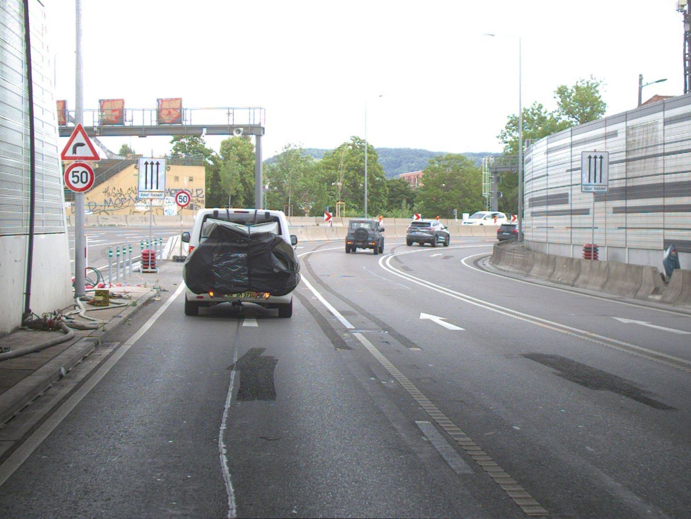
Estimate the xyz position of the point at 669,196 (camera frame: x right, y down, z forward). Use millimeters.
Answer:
(8858, -1721, 40603)

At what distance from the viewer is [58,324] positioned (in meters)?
20.3

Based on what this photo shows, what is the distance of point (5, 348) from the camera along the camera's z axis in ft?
56.6

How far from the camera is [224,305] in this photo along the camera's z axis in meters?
24.3

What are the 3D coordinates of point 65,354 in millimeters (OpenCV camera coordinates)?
(-3196, 1073, 16831)

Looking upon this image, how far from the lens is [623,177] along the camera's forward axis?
44.6 metres

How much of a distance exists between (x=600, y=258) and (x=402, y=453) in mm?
33743

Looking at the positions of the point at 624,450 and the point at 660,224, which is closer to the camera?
the point at 624,450

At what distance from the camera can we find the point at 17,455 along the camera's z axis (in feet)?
32.5

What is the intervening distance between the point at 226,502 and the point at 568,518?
1.92 metres

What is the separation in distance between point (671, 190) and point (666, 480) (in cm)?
3195

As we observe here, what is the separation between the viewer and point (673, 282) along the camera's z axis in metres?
35.9

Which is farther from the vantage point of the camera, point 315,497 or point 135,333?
point 135,333

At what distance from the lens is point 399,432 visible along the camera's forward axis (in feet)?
37.0

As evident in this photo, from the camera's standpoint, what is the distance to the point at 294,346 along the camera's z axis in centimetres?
1913

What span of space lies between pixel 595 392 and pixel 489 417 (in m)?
2.33

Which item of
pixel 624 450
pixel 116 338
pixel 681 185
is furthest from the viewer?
pixel 681 185

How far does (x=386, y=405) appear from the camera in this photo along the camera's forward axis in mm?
13102

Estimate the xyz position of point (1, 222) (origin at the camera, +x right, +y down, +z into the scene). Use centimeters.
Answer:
(-423, -45, 1811)

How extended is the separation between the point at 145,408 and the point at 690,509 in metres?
5.59

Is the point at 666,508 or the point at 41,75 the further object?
the point at 41,75

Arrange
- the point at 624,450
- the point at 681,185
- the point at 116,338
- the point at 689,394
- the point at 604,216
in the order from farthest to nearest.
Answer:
the point at 604,216 > the point at 681,185 > the point at 116,338 > the point at 689,394 > the point at 624,450

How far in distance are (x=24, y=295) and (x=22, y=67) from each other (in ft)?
9.84
